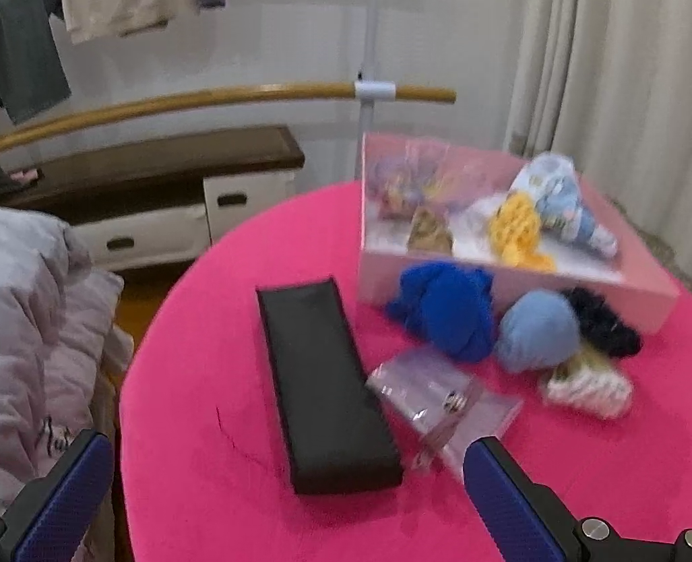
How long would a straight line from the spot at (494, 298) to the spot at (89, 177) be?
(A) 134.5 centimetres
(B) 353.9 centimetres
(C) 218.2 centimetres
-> (A) 134.5 centimetres
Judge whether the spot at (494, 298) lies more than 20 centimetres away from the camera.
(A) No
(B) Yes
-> (B) Yes
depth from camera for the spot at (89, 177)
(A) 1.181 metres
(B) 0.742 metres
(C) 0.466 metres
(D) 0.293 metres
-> (A) 1.181 metres
